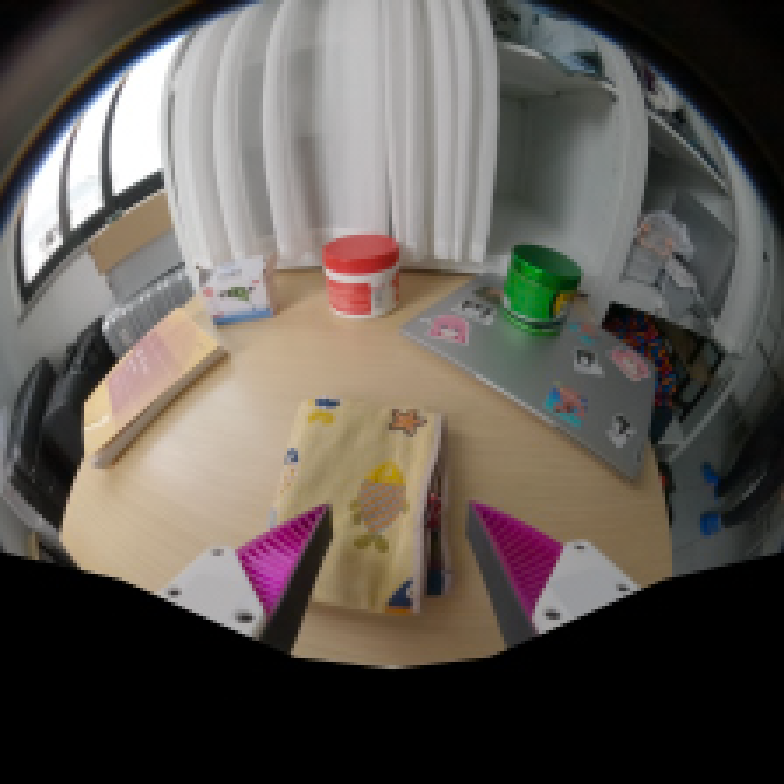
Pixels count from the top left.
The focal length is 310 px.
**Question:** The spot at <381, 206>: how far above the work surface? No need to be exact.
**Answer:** 12 cm

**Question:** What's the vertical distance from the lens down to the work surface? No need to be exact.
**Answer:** 23 cm

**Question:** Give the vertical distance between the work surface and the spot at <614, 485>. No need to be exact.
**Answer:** 0 cm

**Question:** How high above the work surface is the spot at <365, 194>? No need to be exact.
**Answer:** 14 cm

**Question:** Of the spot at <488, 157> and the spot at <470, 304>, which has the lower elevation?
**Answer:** the spot at <470, 304>

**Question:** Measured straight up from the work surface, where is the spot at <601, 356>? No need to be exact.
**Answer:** 2 cm

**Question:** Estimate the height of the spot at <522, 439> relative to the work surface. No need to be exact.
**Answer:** 0 cm

